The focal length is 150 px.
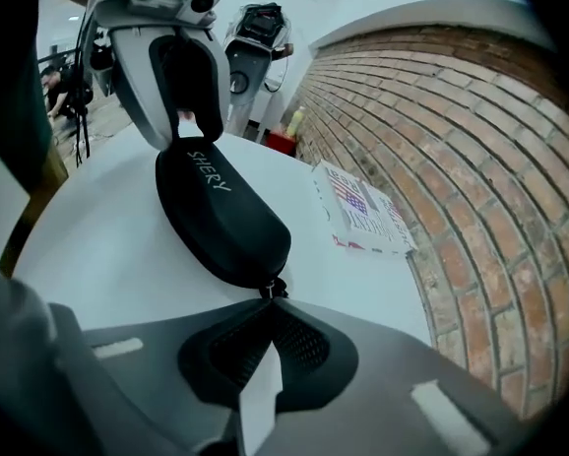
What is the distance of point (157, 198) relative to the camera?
118mm

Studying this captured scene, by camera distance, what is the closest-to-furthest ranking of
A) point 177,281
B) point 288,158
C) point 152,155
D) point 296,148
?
point 177,281, point 152,155, point 288,158, point 296,148

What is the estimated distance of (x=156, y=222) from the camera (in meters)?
0.108

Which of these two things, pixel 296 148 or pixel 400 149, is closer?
pixel 400 149

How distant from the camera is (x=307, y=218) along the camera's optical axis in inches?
8.17

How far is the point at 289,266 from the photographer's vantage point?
0.496 ft

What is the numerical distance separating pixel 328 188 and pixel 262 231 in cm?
18.1

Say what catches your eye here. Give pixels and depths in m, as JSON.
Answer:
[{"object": "case", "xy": [218, 213], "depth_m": 0.085}]

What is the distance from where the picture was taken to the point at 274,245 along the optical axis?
9.5 centimetres

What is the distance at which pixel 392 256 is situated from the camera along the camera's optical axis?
26.9 cm

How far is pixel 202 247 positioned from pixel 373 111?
72.2cm

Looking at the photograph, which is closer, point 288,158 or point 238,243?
point 238,243

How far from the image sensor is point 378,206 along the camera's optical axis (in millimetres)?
284

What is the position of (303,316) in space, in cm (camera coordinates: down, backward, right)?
(5.2, -8.0, 1.2)

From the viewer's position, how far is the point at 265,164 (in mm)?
236

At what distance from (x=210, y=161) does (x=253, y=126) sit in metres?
2.583

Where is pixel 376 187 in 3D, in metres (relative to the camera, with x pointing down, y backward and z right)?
(-0.125, -0.419, 0.289)

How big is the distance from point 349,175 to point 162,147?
1.058 ft
